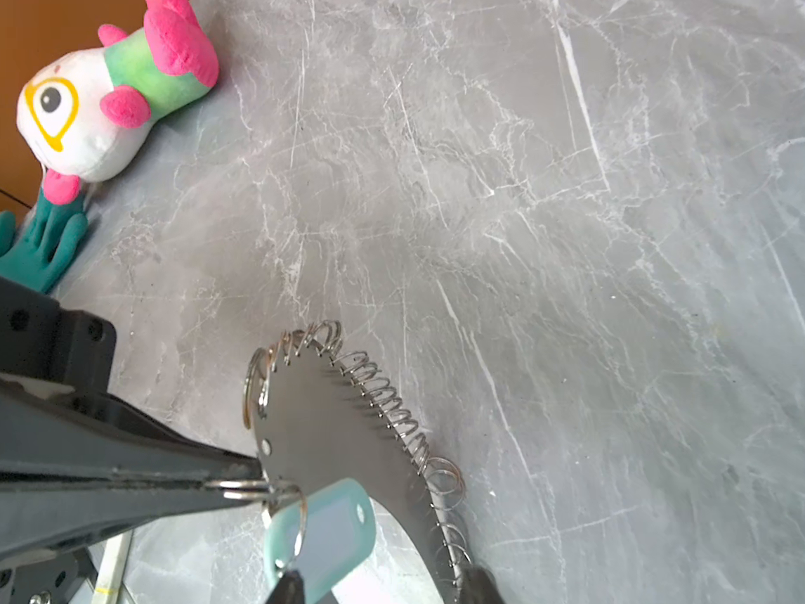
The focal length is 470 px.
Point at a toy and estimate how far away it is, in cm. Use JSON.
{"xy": [91, 103], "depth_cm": 39.8}
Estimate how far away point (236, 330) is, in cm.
35.4
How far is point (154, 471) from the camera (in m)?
0.11
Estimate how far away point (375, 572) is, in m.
0.27
